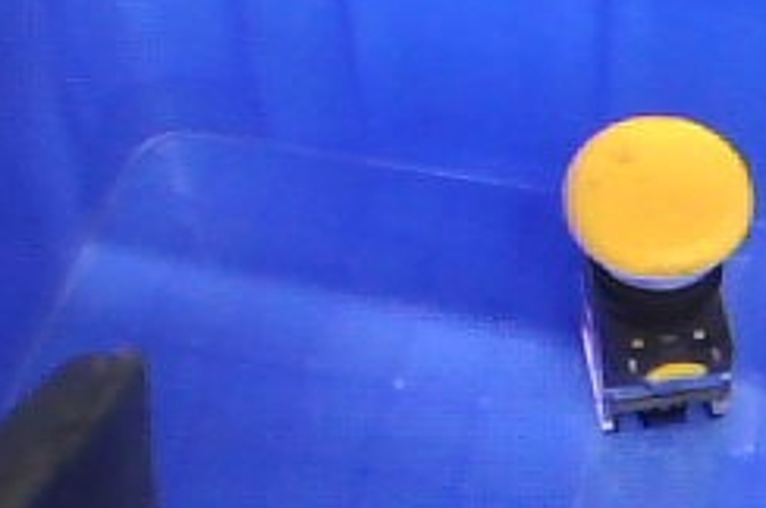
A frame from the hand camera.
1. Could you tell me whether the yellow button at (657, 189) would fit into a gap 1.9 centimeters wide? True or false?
False.
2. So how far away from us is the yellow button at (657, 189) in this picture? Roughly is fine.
In camera coordinates, the yellow button at (657, 189) has a depth of 30 centimeters.
